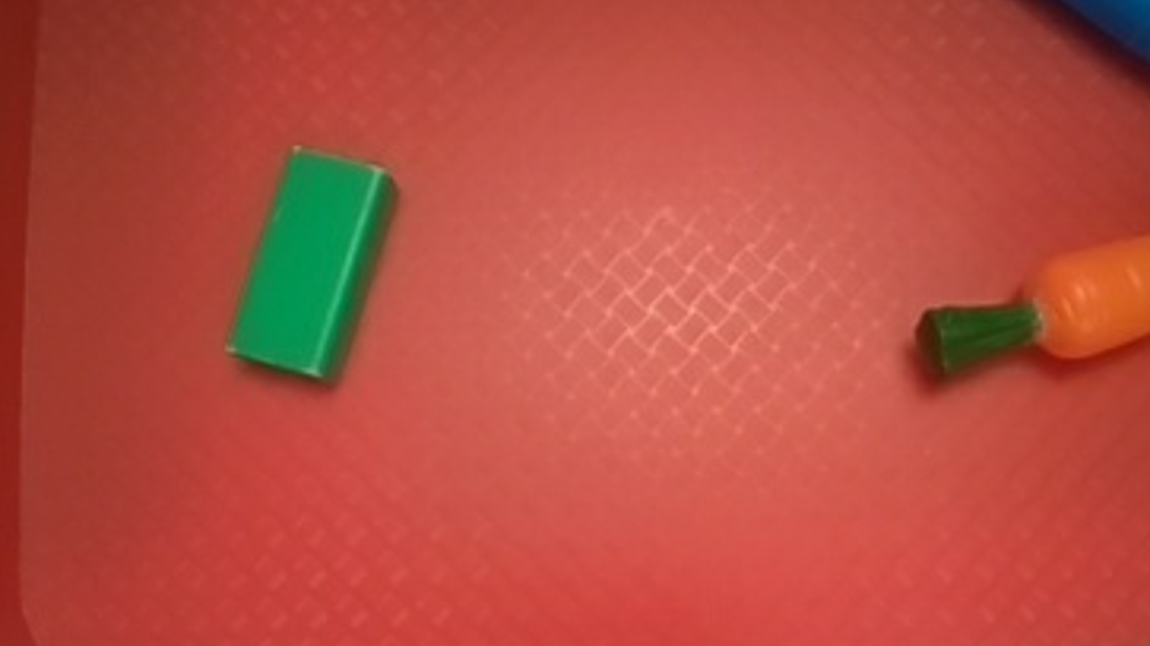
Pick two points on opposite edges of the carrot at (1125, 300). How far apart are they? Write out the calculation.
True size ~ 2.8 cm
Edges: (1107, 244), (1138, 337)
Apparent size = sqrt((1138 - 1107)**2 + (337 - 244)**2) = 98 px
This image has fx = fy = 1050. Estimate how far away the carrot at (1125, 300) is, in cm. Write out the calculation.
Depth = focal length * true size / apparent size = 1050 * 2.8 / 98 = 30.0 cm
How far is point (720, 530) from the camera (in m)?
0.296
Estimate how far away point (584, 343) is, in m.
0.300
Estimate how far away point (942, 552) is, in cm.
29.7
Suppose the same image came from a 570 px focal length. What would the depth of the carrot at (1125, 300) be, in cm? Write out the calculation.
Depth = focal length * true size / apparent size = 570 * 2.8 / 98 = 16.3 cm
